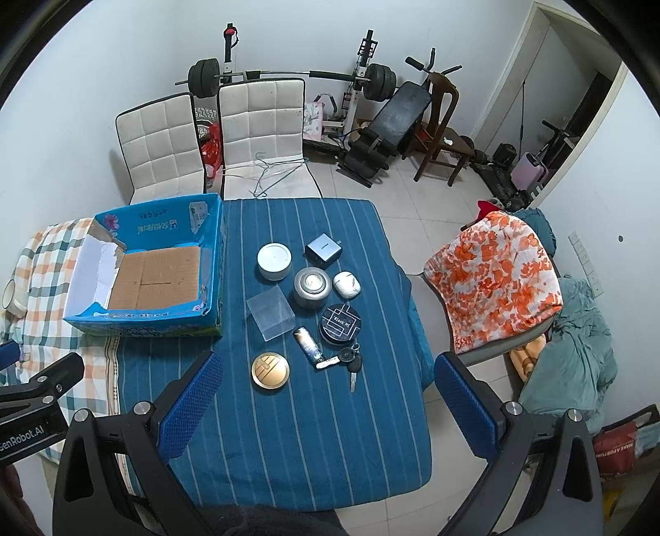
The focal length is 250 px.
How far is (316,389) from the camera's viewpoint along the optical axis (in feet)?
1.390

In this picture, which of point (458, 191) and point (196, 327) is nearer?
point (196, 327)

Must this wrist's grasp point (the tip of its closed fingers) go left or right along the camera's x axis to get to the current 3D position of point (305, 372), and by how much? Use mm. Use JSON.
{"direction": "left", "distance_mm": 43}

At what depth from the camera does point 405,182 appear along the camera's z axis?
1.934 m

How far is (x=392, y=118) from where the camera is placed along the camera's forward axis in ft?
5.154

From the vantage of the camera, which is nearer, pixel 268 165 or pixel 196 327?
pixel 196 327

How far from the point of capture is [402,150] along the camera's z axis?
6.735 feet

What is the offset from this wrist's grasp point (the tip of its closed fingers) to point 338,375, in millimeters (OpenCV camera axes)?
(18, 138, 313)

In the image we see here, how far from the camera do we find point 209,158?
58.96 inches

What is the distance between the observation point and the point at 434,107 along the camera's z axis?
4.934 feet

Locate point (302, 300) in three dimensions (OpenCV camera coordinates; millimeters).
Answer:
(-48, 38, 467)

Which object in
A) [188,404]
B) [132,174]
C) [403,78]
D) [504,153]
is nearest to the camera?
[188,404]

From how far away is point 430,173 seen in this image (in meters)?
2.075

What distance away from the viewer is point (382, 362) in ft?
1.526

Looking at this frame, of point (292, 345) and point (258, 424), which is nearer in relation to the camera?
point (258, 424)

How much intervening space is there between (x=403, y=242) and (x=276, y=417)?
1.432 metres

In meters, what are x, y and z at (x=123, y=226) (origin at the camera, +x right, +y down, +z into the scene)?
(-0.471, -0.123, 0.435)

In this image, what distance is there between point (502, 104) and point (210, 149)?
2.900m

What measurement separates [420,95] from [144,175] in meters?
1.925

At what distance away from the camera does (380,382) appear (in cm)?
44.6

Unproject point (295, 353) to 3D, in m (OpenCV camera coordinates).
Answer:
(-0.059, 0.136, 0.451)

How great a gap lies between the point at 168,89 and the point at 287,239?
1.816 m

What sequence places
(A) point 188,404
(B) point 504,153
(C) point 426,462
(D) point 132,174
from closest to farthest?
(A) point 188,404
(C) point 426,462
(D) point 132,174
(B) point 504,153

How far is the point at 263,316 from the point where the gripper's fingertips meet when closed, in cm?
30.4

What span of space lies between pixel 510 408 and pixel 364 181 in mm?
1913

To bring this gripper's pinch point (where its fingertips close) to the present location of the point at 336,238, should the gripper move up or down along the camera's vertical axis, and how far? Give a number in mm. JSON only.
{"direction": "up", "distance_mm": 131}

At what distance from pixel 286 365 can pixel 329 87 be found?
220.8 centimetres
